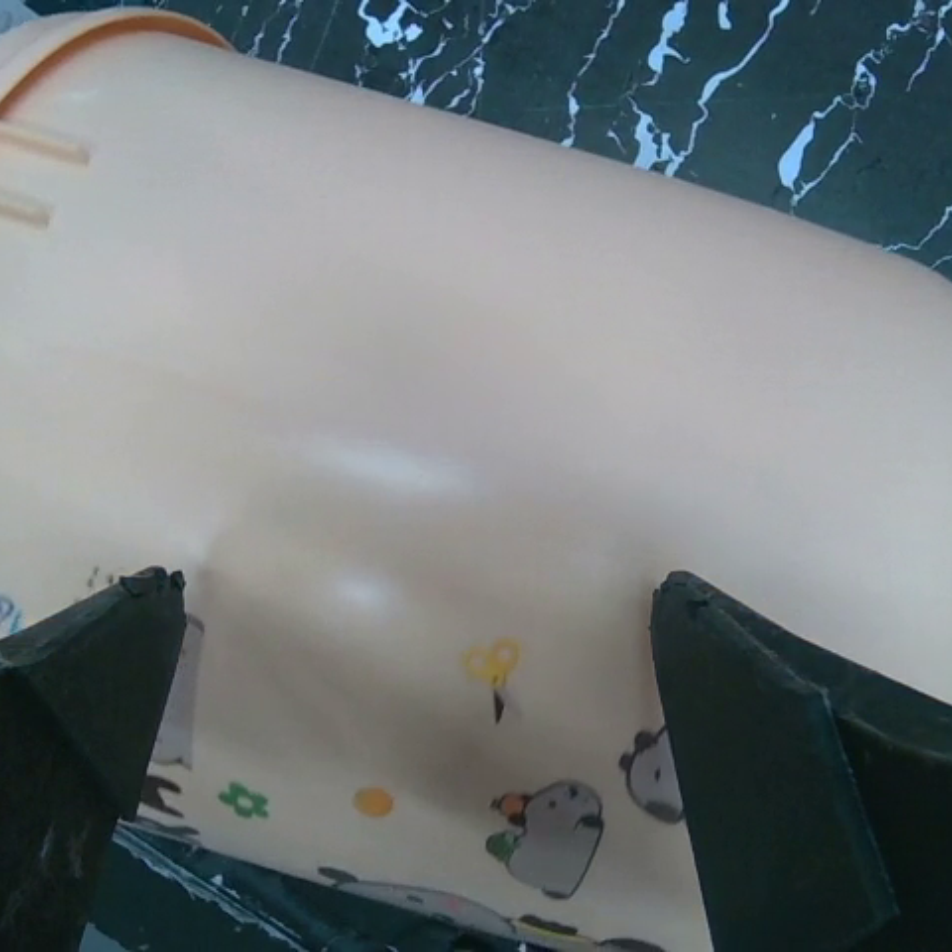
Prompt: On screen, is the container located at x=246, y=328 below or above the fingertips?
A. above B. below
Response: A

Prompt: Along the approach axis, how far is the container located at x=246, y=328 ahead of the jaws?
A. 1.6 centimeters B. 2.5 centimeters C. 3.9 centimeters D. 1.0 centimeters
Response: C

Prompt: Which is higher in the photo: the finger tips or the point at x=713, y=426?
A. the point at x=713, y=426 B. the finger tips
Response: A

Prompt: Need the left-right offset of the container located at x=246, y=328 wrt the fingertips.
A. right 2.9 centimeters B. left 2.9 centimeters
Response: B

